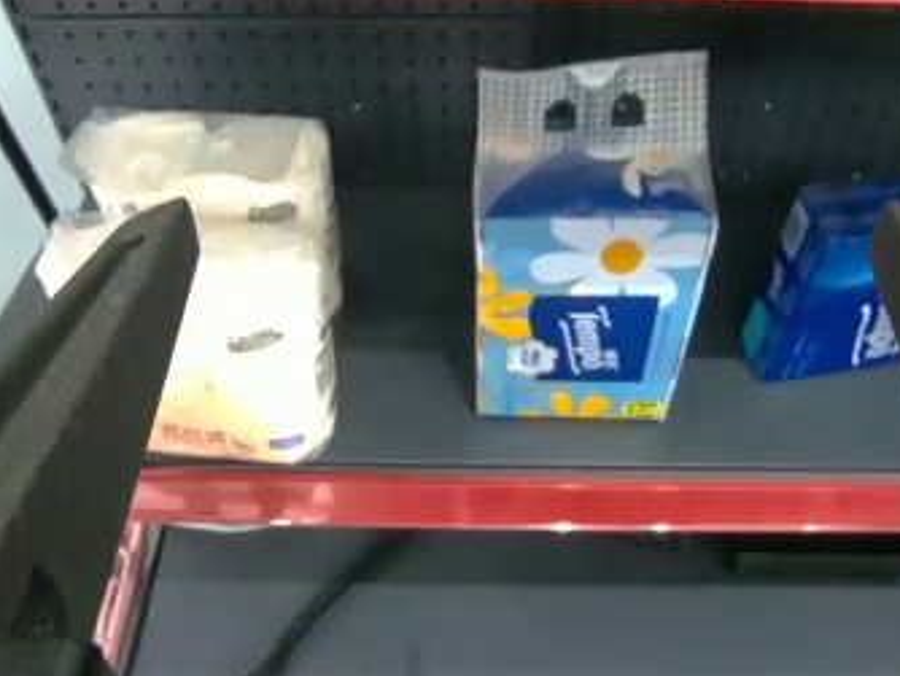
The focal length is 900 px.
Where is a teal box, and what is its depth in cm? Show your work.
Position in the image: (591, 127)
Edges: (478, 237), (715, 237)
Apparent size = 715 - 478 = 237 px
Real size: about 13.2 cm
Depth = focal length * real size / apparent size = 900 * 13.2 / 237 = 50.1 cm
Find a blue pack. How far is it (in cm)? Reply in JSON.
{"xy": [820, 329], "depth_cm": 61.4}
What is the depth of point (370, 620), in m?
0.929
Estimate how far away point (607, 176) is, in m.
0.505
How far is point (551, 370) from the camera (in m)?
0.585
